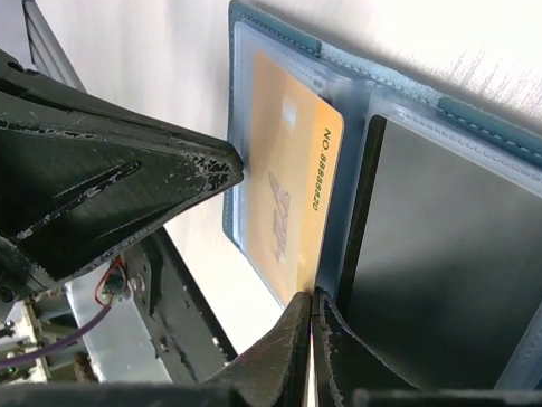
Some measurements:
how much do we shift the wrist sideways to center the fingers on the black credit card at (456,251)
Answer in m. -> 0.034 m right
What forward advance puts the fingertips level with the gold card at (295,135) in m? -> roughly 0.027 m
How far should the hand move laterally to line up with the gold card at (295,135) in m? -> 0.005 m left
